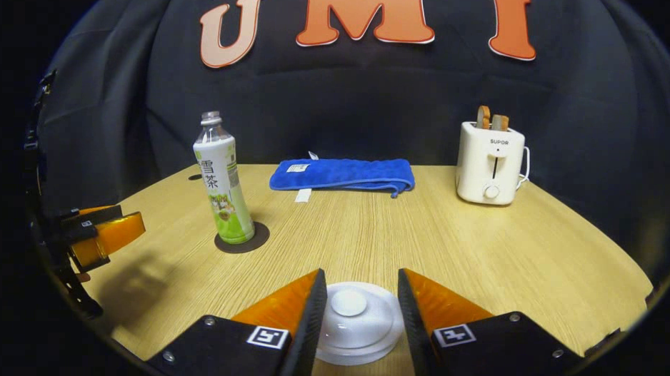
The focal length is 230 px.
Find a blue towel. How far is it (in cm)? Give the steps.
Location: (342, 175)
Endpoints: (269, 179), (412, 172)
Span in the image = sqrt((412 - 269)^2 + (179 - 172)^2) = 143 px
Actual span ≈ 38.4 cm
Distance = focal length * actual span / span in the image = 230 * 38.4 / 143 = 61.8 cm
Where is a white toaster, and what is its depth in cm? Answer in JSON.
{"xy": [490, 163], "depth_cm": 40.3}
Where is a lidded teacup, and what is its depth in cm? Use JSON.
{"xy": [356, 322], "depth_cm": 12.2}
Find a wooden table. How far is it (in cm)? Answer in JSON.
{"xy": [514, 267], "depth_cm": 24.1}
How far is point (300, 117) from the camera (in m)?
0.667
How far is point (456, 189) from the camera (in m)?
0.538
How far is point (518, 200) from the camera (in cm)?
45.0
